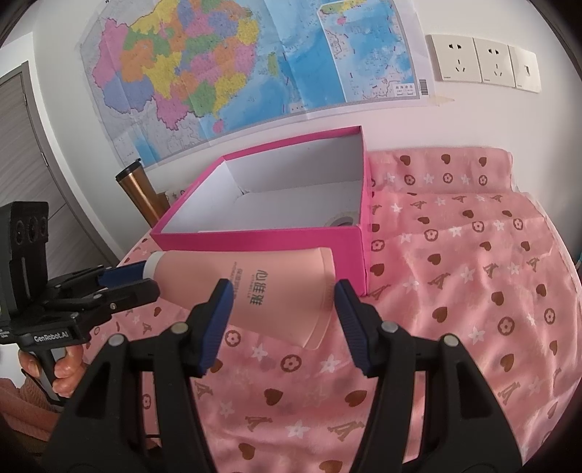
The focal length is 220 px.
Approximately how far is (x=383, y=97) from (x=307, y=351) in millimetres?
385

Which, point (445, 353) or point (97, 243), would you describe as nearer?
point (445, 353)

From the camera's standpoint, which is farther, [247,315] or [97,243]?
[97,243]

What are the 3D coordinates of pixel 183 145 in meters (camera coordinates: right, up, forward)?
(-0.275, 0.232, 0.491)

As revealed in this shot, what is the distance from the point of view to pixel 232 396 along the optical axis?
0.593 ft

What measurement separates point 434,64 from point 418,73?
36mm

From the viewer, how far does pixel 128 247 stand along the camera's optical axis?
1.141 metres

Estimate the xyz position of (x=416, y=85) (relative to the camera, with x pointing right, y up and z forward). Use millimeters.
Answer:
(210, 244, 262)

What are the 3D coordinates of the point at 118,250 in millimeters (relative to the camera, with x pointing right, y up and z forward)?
(-1178, -109, 1200)

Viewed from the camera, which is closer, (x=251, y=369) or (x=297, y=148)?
(x=251, y=369)

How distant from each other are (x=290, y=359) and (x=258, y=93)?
16.87 inches

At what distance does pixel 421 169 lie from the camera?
0.331 metres

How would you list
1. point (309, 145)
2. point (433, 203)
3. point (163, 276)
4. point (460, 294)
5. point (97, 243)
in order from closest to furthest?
point (163, 276), point (460, 294), point (433, 203), point (309, 145), point (97, 243)

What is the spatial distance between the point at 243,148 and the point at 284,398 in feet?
1.498

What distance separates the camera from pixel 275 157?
1.335 ft

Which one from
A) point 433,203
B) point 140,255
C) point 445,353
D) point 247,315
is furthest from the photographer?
point 140,255

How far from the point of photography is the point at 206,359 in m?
0.068

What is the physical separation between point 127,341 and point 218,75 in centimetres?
46.5

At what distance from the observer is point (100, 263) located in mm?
1071

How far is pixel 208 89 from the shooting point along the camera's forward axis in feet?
1.221

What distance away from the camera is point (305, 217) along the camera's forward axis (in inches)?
14.34

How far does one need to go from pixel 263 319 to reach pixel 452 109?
41.6cm

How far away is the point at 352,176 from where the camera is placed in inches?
15.38
